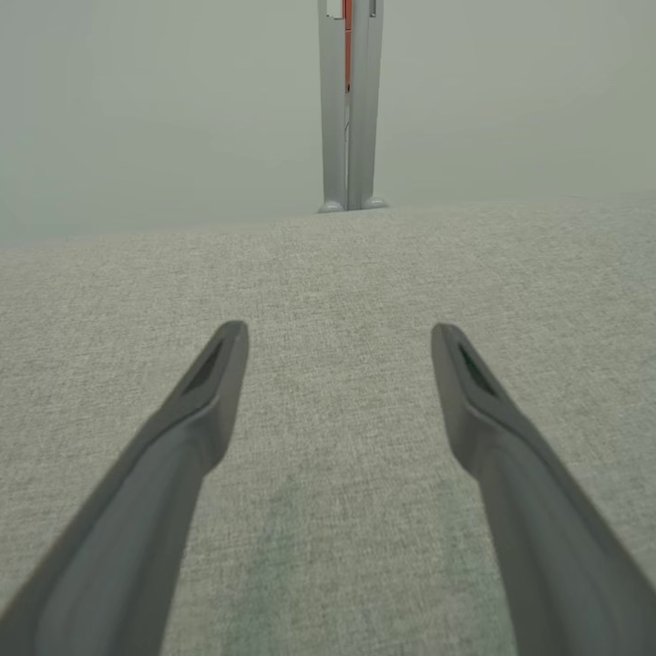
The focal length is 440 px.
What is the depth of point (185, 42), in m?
0.494
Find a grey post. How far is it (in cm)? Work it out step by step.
Pixel: (349, 100)
Edges: (321, 106), (378, 105)
Apparent size = sqrt((378 - 321)^2 + (106 - 105)^2) = 57 px
Real size ≈ 7.6 cm
Depth = focal length * real size / apparent size = 440 * 7.6 / 57 = 58.7 cm
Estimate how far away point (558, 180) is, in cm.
69.8
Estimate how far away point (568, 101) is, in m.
0.624
